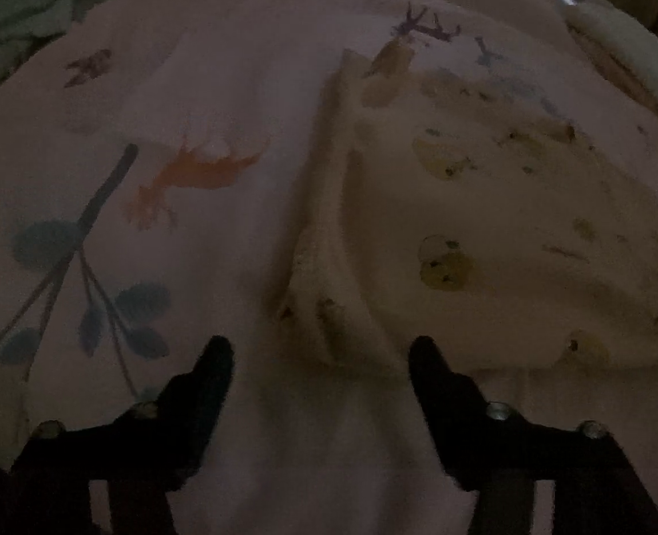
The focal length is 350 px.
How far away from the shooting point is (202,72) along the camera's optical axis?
0.654ft

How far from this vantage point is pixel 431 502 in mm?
108

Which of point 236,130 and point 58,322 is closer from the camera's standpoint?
point 58,322

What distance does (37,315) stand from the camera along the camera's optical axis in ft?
0.362

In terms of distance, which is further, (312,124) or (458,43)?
(458,43)

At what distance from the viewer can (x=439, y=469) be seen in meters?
0.115

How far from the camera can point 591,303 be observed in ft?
0.534

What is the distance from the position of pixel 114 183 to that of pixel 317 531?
0.575ft

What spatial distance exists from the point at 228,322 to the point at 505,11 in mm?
616

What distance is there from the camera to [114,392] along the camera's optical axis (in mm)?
107

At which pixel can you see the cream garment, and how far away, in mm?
[498, 226], 174 mm

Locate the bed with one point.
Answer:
(222,47)

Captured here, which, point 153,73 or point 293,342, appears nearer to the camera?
point 293,342

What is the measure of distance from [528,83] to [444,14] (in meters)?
0.159

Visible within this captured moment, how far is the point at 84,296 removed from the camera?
120mm

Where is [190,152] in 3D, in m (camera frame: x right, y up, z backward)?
(-0.071, 0.058, -0.164)

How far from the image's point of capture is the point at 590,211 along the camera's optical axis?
0.200 metres

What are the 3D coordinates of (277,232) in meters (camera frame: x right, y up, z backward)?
(-0.022, 0.015, -0.152)

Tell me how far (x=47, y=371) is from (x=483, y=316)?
0.618 ft
